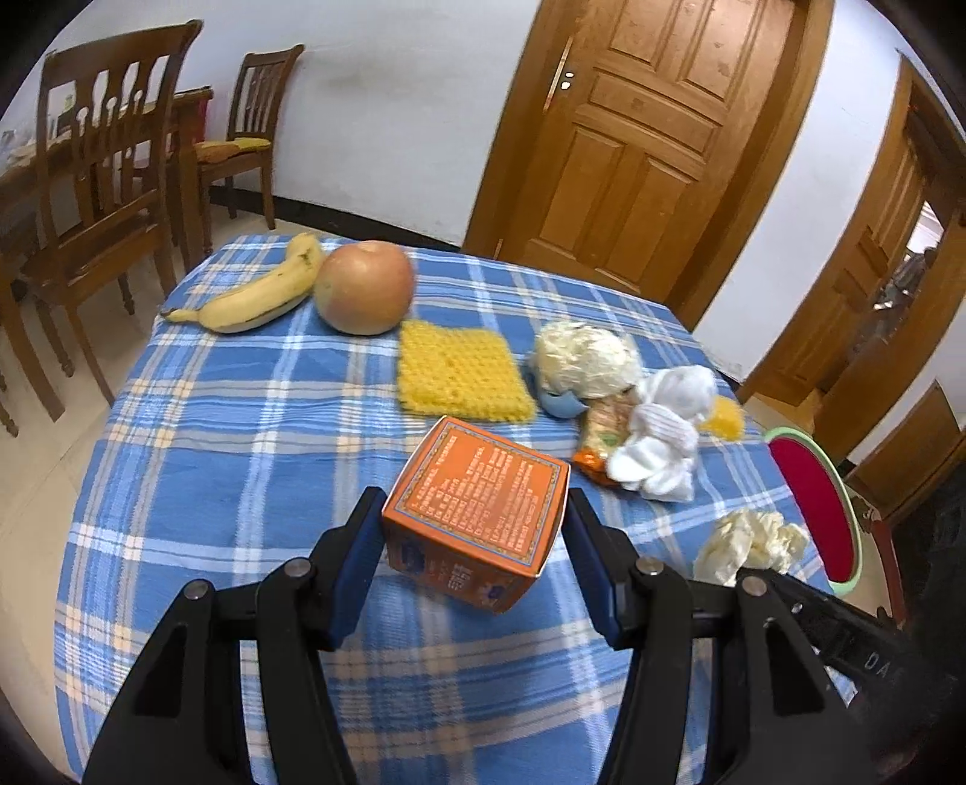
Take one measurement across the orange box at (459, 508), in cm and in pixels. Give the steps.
Actual size ≈ 4.7 cm
Opposite edges: (396, 482), (550, 546)
Apparent size = √((550 - 396)² + (546 - 482)²) = 167 px
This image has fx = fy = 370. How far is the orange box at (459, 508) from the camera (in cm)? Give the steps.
Distance from the camera = focal length · actual size / apparent size = 370 · 4.7 / 167 = 10.4 cm
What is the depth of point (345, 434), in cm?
19.1
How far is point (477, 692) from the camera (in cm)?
12.1
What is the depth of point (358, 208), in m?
1.402
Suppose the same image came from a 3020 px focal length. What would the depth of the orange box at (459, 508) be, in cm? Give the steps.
Distance from the camera = focal length · actual size / apparent size = 3020 · 4.7 / 167 = 85.0 cm
